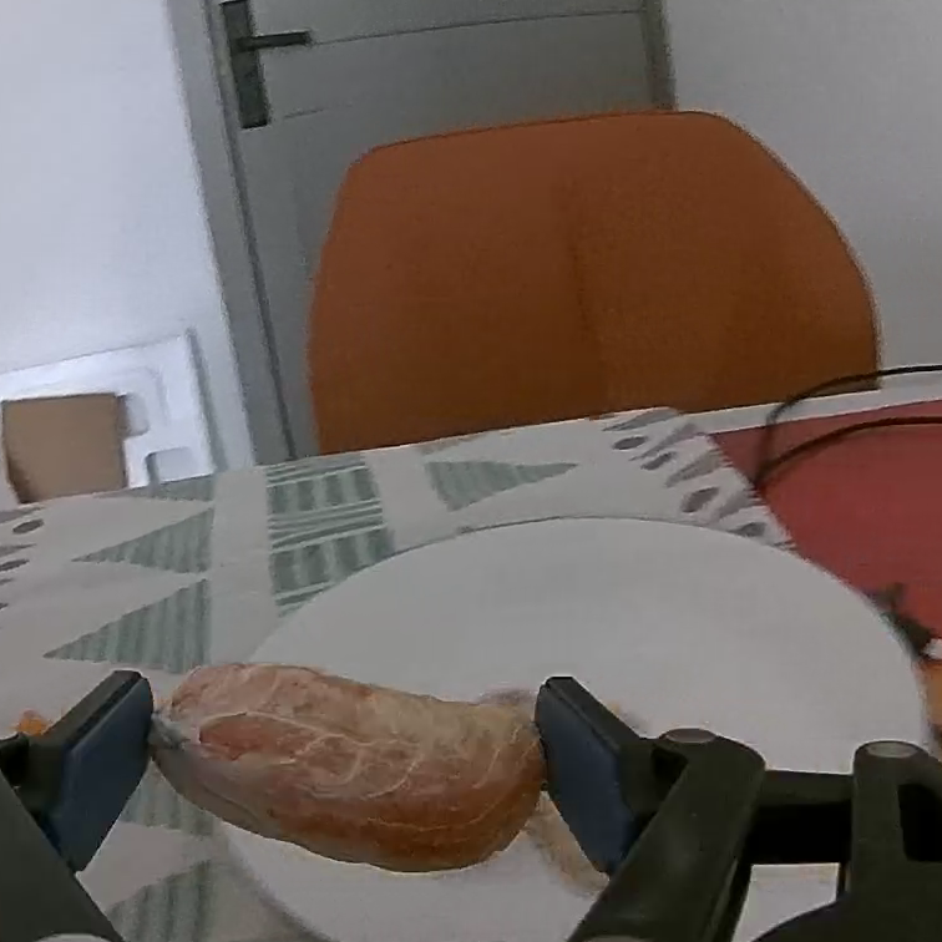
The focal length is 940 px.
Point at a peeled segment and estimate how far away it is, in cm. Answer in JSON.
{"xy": [337, 766], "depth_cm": 11.0}
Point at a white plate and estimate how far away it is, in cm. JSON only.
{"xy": [683, 626], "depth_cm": 30.0}
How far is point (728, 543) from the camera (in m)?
0.309
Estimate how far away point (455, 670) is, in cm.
31.2
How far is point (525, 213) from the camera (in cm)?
75.3
